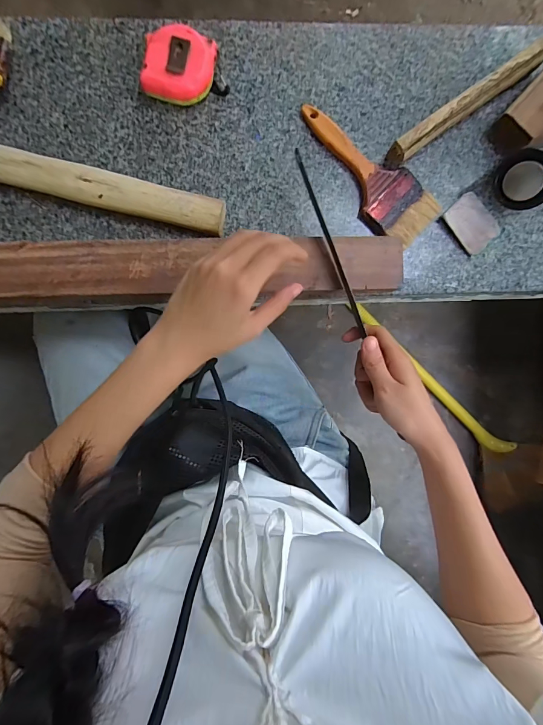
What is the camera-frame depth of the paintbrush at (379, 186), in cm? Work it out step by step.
Edge pixels: (304, 103), (421, 233)
Real span across the line of sight ≈ 19.4 cm
Span in pixels = √((421 − 304)² + (233 − 103)²) = 175 px
Focal length ≈ 350 px
Distance = focal length × real span / span in pixels = 350 × 19.4 / 175 = 38.8 cm
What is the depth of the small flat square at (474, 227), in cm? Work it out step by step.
Edge pixels: (454, 202), (488, 245)
Real span across the line of sight ≈ 6.2 cm
Span in pixels = √((488 − 454)² + (245 − 202)²) = 55 px
Distance = focal length × real span / span in pixels = 350 × 6.2 / 55 = 39.5 cm
